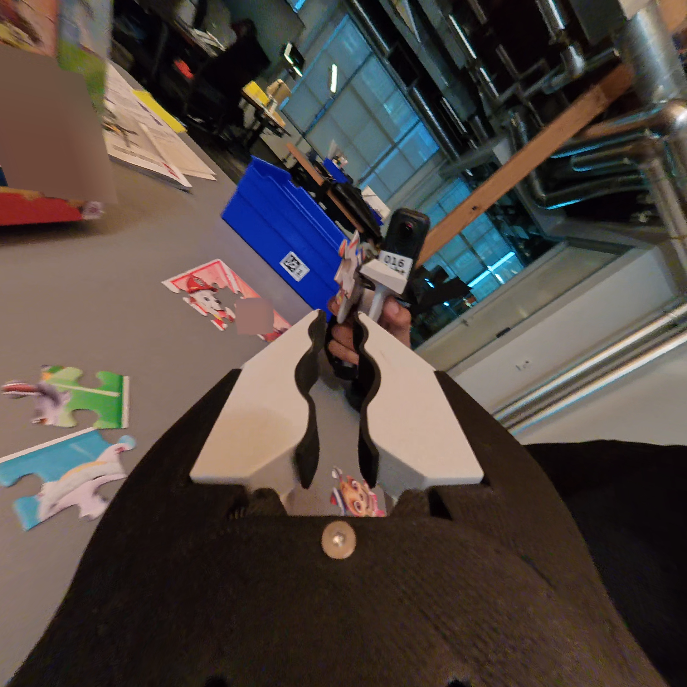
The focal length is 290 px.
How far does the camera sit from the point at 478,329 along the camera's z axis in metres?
3.660

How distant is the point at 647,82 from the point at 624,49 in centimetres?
25.4

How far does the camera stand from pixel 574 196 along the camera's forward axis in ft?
10.111

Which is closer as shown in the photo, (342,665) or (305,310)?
(342,665)

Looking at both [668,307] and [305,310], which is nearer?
[305,310]

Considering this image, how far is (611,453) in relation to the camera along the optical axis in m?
0.327

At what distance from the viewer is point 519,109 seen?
3.187 metres

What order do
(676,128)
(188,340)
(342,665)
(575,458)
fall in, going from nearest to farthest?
(342,665)
(188,340)
(575,458)
(676,128)

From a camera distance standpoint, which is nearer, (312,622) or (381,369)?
(312,622)

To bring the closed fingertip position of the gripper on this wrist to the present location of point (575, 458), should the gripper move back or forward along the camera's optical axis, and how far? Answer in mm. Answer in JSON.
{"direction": "forward", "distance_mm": 190}

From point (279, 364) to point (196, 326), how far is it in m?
0.200

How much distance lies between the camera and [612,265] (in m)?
2.655

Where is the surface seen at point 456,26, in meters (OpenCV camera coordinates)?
(1.282, -3.601, 3.272)

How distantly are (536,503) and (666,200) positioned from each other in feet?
10.535

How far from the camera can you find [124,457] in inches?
6.18

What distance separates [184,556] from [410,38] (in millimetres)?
6039

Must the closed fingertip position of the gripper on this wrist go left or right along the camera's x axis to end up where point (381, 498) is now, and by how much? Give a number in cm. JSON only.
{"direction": "right", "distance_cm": 4.0}

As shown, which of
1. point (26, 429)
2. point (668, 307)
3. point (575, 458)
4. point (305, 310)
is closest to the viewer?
point (26, 429)

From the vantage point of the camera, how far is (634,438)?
212.2 cm

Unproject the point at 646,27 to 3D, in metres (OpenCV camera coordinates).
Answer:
(1.796, -1.870, 1.707)

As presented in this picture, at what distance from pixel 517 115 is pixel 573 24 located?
1189 mm

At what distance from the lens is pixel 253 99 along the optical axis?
123.39 inches

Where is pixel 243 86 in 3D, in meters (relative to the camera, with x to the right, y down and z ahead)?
(-0.704, -1.803, 2.022)

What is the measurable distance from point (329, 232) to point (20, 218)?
51.9cm

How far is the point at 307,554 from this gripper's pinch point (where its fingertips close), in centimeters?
11.6

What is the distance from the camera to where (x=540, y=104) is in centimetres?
319.4

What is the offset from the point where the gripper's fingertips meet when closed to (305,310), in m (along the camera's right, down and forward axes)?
(-0.063, -0.039, 0.321)
